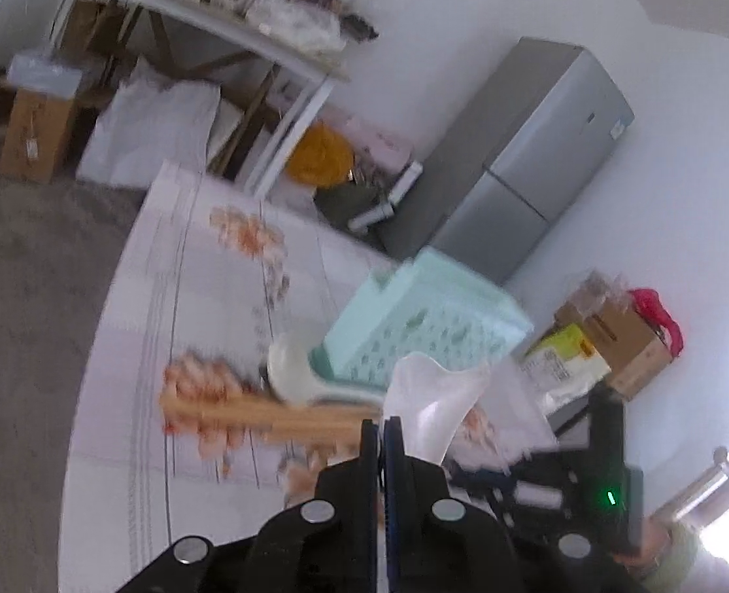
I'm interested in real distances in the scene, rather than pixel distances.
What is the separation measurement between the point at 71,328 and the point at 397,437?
909mm

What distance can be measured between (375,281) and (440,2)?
2215 millimetres

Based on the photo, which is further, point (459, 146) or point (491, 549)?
point (459, 146)

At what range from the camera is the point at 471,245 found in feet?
6.722

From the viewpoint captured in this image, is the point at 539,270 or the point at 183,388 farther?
the point at 539,270

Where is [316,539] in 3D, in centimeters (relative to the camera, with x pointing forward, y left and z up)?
(6.7, 1.0, -4.7)

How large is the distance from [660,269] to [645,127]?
92.6 centimetres

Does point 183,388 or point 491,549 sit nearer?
point 491,549

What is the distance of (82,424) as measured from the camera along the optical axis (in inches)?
7.39

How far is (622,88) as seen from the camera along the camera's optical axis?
195.1 centimetres

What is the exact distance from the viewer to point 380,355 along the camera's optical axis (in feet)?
1.118

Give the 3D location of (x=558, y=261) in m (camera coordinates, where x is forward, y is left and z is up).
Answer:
(2.004, -1.047, 0.208)

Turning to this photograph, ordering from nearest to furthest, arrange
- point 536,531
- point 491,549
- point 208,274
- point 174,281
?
point 491,549
point 536,531
point 174,281
point 208,274

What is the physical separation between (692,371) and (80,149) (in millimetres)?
2519

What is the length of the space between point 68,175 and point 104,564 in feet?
4.777

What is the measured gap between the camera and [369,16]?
1.774 metres

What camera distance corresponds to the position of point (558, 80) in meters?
1.581

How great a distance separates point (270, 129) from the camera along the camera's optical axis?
1.667 m

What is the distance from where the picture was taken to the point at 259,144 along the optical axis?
1678mm

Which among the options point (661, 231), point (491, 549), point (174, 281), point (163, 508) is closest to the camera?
point (491, 549)

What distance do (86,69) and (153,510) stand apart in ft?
4.379

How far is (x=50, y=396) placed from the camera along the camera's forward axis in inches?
22.89

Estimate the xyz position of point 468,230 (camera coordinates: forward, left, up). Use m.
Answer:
(1.997, -0.529, 0.342)
